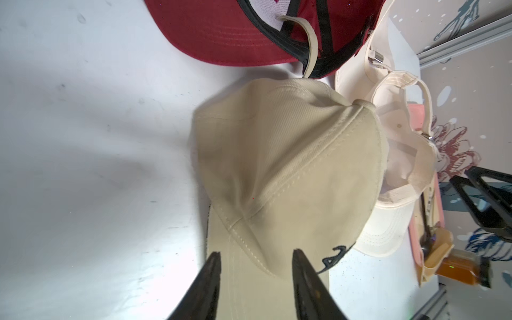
> If someone said the camera shows the strap at pixel (301, 21) on the gripper's right, would you disagree or agree?
Agree.
> If a portrait-mode effect kept the foreground crisp and blurred the background, which of the strap at pixel (301, 21) or the beige baseball cap at pixel (292, 147) would end up blurrier?
The strap.
> If the two objects were actually the same size, which would look bigger in the image, the strap at pixel (301, 21) or the beige baseball cap at pixel (292, 147)?
The beige baseball cap.
